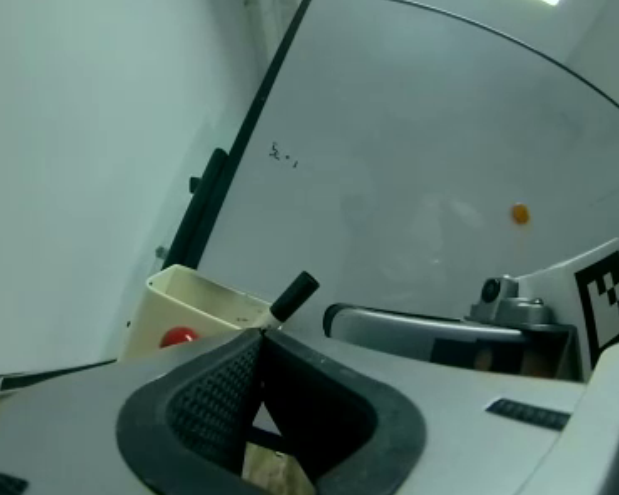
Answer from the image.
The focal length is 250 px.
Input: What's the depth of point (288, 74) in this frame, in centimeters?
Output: About 36.9 centimetres.
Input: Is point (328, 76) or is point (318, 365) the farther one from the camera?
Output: Point (328, 76).
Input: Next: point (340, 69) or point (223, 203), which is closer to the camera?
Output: Point (223, 203).
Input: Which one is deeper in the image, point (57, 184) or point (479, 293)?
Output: Point (57, 184).
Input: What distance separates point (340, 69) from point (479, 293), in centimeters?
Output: About 41.5 centimetres.
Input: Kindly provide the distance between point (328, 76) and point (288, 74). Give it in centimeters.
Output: About 7.0 centimetres.
